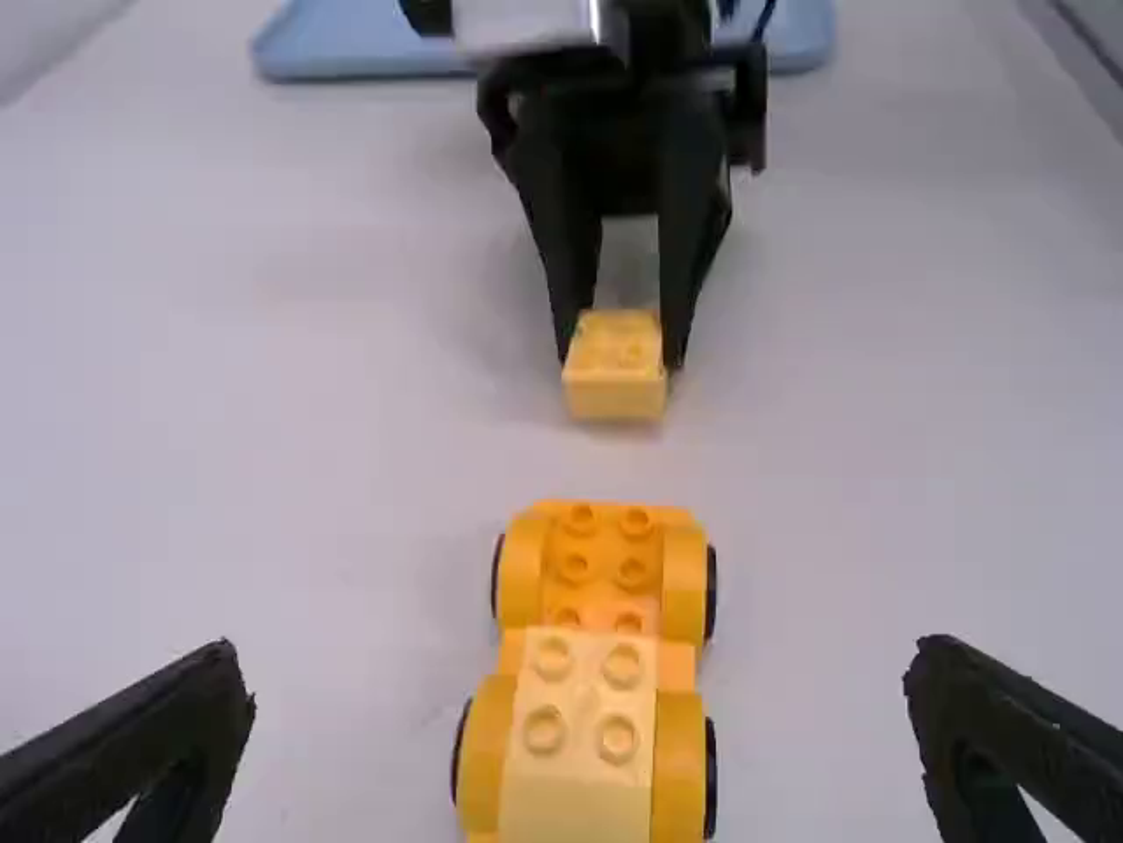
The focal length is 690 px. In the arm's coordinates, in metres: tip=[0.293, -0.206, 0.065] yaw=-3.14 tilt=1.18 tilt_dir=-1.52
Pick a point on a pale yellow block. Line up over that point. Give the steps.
Pale yellow block: pixel (579, 727)
Spot straight below the gripper: (619, 789)
Offset right in the picture ~ -0.008 m
Offset up in the picture ~ 0.013 m
Picture right, in the arm's axes = (cos(yaw), sin(yaw)) = (cos(-3.14), sin(-3.14)) = (-1.000, -0.002)
Picture up, in the arm's axes = (-sin(yaw), cos(yaw)) = (0.002, -1.000)
Move = offset right * picture right + offset up * picture up = -0.008 * (-1.000, -0.002) + 0.013 * (0.002, -1.000) = (0.008, -0.013) m
Goal = tip + move = (0.293, -0.206) + (0.008, -0.013) = (0.301, -0.219) m
Length of the move = sqrt(0.008**2 + (-0.013)**2) = 0.015 m
Lined up already (within 0.02 m)? 0.015 < 0.02, so yes
